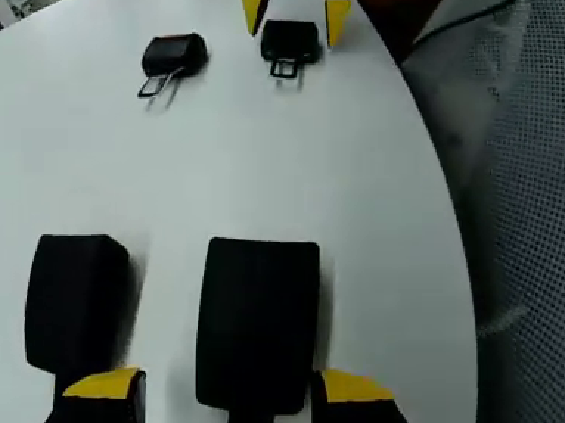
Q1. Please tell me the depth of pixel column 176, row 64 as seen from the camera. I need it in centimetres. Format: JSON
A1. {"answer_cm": 23.1}

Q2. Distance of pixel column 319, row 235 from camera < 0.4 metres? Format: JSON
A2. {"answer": true}

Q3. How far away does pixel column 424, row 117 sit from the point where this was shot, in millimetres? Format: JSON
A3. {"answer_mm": 243}

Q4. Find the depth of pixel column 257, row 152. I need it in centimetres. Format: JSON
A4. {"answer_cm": 20.0}

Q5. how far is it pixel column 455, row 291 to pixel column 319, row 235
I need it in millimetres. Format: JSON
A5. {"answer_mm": 88}

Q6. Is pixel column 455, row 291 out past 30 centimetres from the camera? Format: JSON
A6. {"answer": false}

